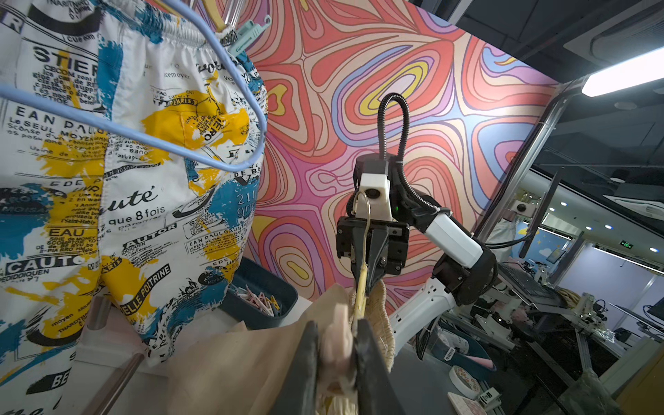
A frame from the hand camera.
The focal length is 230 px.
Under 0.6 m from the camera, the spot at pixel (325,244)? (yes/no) No
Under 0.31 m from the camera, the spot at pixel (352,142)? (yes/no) No
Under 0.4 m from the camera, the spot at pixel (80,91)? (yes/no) Yes
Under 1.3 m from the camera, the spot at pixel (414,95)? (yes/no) Yes
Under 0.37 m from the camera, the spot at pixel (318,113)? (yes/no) No
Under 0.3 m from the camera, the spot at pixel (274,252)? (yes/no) No
